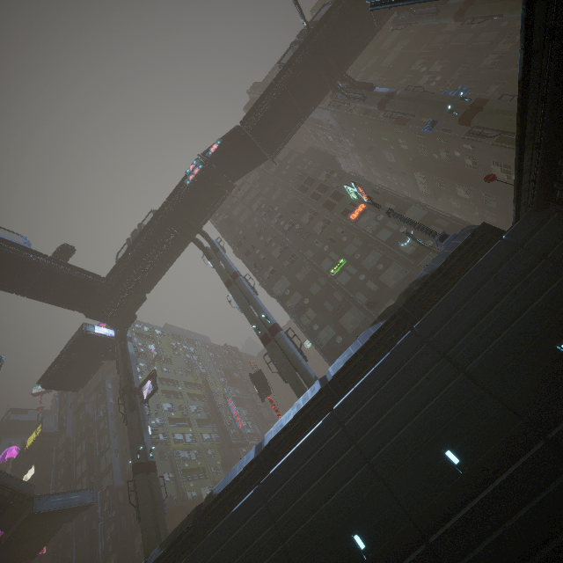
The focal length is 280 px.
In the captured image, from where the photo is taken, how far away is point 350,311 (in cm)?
2922

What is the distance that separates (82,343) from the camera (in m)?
37.8

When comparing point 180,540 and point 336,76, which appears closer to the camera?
point 180,540

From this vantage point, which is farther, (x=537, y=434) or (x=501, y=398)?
(x=501, y=398)

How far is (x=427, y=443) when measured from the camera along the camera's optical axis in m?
12.2

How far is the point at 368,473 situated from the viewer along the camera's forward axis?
12.9 metres

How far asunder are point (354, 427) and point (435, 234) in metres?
11.9

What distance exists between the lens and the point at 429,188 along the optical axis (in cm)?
3628

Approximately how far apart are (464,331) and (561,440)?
15.4 feet

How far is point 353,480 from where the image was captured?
13086mm

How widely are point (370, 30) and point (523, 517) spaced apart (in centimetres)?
4183

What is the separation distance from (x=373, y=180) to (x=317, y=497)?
164ft

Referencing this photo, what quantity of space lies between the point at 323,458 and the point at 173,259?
105 ft

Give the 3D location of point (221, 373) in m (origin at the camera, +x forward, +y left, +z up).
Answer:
(71.62, 15.33, -23.39)

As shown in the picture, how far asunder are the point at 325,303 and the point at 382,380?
17506 millimetres

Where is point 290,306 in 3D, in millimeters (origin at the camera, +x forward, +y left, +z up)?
(32125, -1054, -2861)

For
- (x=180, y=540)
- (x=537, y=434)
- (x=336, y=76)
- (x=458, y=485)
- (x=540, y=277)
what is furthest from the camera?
(x=336, y=76)

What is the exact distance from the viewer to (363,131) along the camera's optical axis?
39.7 metres

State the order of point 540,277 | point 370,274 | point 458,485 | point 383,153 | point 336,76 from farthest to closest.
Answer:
1. point 383,153
2. point 336,76
3. point 370,274
4. point 540,277
5. point 458,485

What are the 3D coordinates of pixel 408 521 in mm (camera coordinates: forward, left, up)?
(11570, -5225, -9853)

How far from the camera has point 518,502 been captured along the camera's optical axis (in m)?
9.91

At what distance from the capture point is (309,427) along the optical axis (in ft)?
51.5
